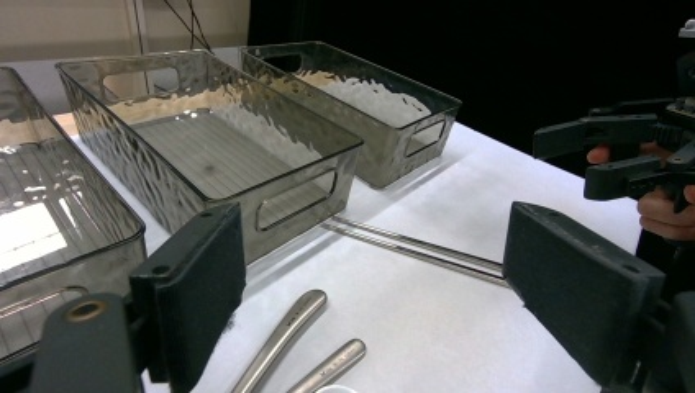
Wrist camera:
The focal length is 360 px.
(1) Is the camera more than 4.9 cm away from pixel [149, 318]? Write 1 for yes and 0 for no.
Solution: 1
(2) the depth at pixel [377, 220] (cm)?
Solution: About 35.2 cm.
(3) Can you tell how far pixel [426, 223] is from the camera (cm)?
Solution: About 36.1 cm.
(4) Need the closer of pixel [341, 328] and pixel [428, 182] to the camera.
Solution: Pixel [341, 328].
